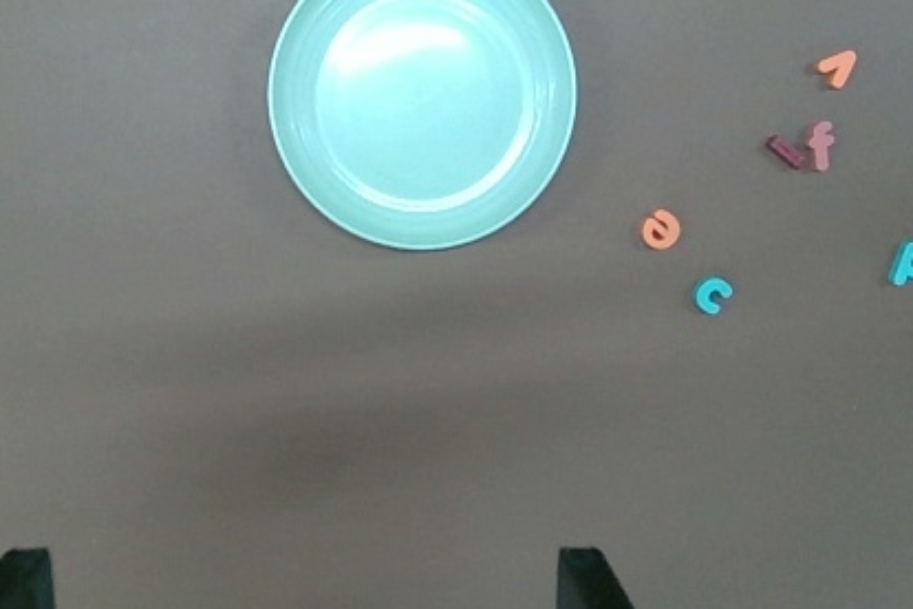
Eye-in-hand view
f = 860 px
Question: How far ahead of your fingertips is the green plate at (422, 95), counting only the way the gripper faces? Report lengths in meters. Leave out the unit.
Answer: 0.413

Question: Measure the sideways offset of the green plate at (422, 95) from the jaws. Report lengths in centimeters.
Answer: 4.9 right

